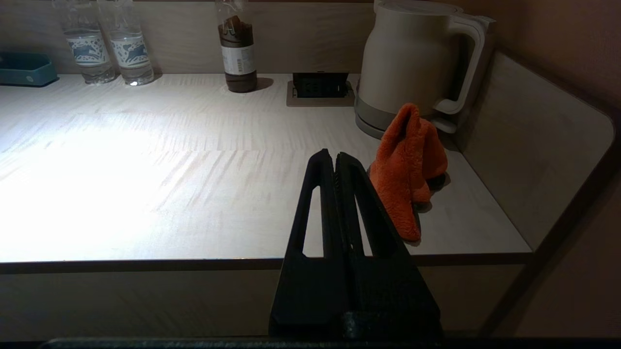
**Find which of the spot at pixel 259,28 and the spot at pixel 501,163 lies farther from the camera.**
The spot at pixel 259,28.

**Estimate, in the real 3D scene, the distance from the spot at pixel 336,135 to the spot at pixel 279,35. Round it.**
31 centimeters.

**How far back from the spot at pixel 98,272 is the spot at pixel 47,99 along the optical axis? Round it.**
29 centimeters.

